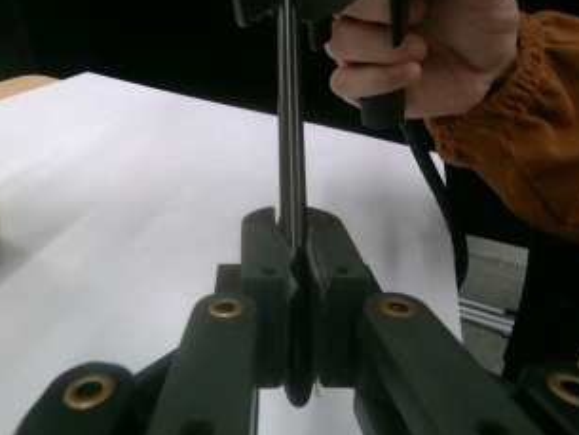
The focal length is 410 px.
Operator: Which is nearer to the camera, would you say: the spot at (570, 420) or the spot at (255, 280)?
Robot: the spot at (570, 420)
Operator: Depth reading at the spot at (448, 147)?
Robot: 311 mm
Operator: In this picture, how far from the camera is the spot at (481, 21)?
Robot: 217 mm
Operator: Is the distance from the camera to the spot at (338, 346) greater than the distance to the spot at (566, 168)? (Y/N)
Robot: N
